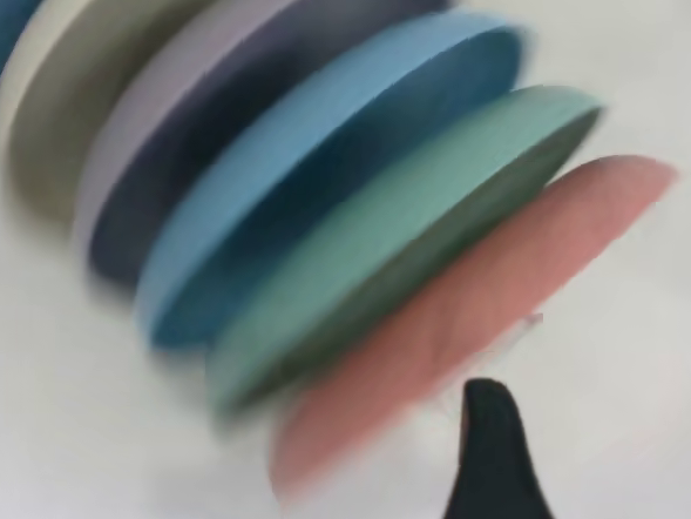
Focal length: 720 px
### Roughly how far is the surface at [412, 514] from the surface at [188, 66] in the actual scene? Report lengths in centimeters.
26.7 cm.

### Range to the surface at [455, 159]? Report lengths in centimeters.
21.1 cm.

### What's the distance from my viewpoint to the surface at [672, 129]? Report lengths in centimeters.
42.5 cm.

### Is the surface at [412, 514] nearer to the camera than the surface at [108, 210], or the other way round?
The surface at [108, 210].

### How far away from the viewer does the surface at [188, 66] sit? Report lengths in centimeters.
21.5 cm.

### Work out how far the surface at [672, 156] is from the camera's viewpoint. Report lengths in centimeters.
42.1 cm.

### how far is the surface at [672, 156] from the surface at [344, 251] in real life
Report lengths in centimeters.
29.5 cm.

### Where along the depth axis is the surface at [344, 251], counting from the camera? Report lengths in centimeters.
20.6 cm.

